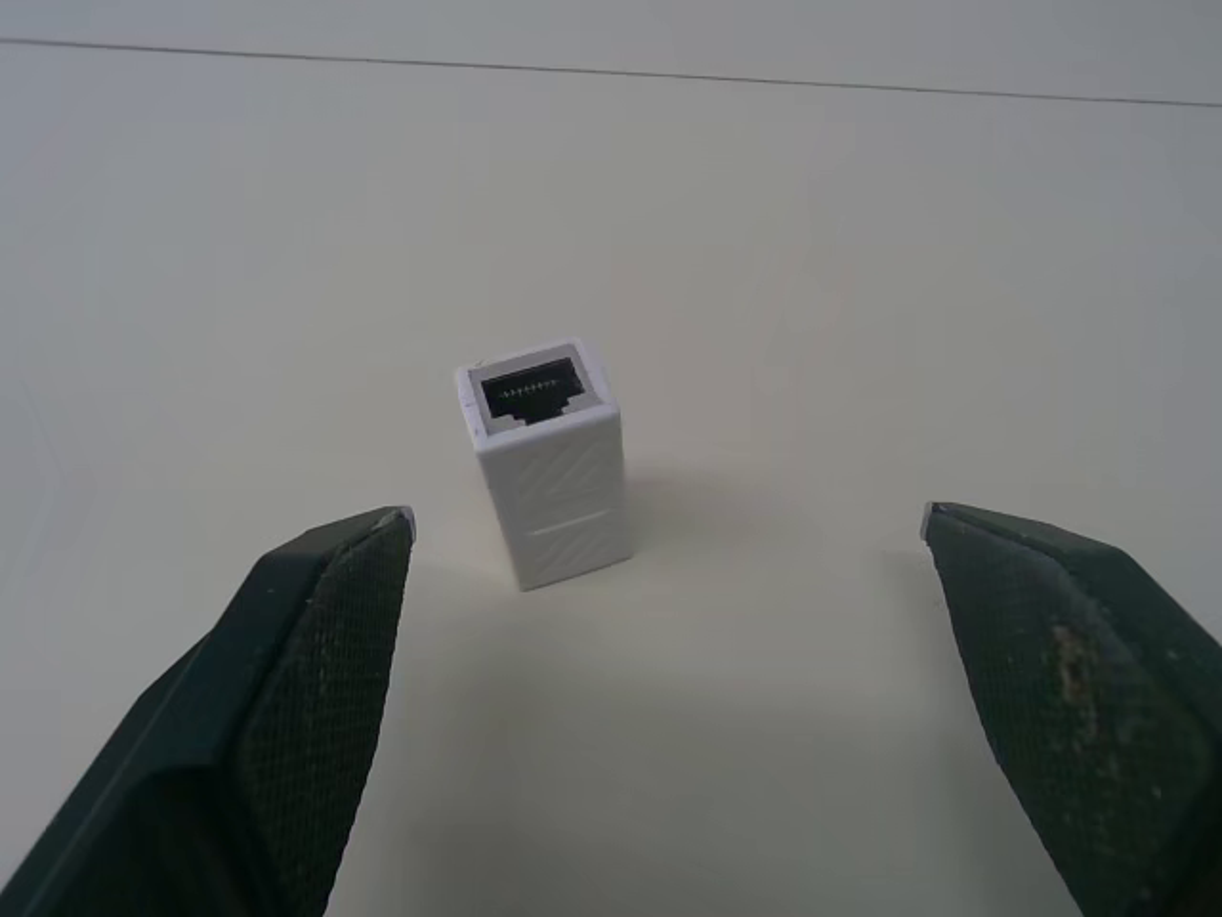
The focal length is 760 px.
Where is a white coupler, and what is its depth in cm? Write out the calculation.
Position in the image: (545, 459)
Opposite edges: (486, 483), (621, 441)
Span in the image = sqrt((621 - 486)^2 + (483 - 441)^2) = 141 px
Actual span ≈ 1.9 cm
Distance = focal length * actual span / span in the image = 760 * 1.9 / 141 = 10.2 cm
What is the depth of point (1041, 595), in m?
0.073
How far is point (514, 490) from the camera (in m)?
0.103
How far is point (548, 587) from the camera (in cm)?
12.1
